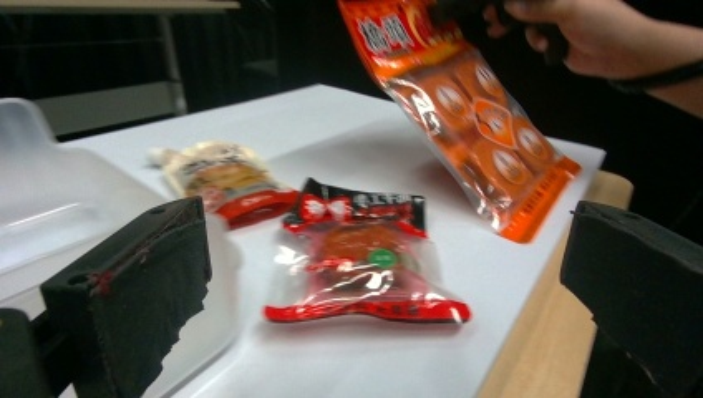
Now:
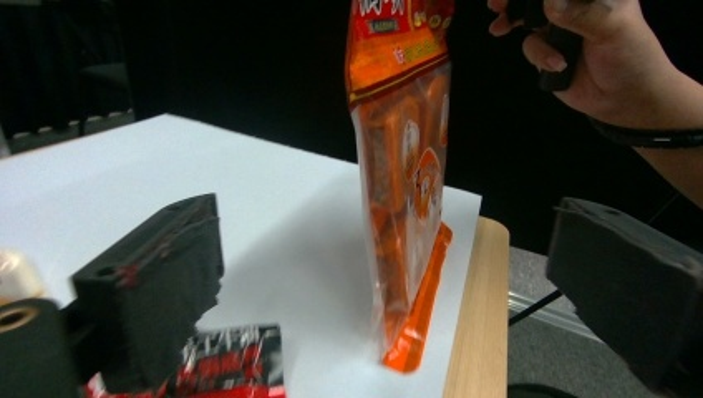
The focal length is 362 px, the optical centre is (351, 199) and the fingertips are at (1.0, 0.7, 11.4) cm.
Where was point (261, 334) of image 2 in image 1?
[412, 198]
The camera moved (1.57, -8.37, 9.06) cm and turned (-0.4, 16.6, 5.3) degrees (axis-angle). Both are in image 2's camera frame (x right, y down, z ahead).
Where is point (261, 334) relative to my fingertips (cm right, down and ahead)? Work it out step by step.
In image 1: (412, 198)
Lens distortion: small
With the camera's turn undone = (412, 198) rotated by (0.4, -16.6, -5.3) degrees = (306, 195)
Shift in y = 195 - 334 = -139 px
Pixels from centre = 195 - 199 = -4 px
Depth = (focal length * move down - pixels from centre * move ahead) / shift = (362 * (-8.37) - (-4) * 9.06) / (-139) = (-3029.94 - (-36.24)) / (-139) = -2993.7 / (-139) = 21.5 cm
Right of the camera = (x - centre x) * depth / focal length = (261 - 351) * 21.5 / 362 = -5.3 cm
Down from the camera = (y - centre y) * depth / focal length = (334 - 199) * 21.5 / 362 = 8.0 cm
Offset = (right, down, depth) - fingertips = (-5.3, 8.0, 21.5) - (1.0, 0.7, 11.4) = (-6.3, 7.3, 10.1) cm
Between the fingers? no
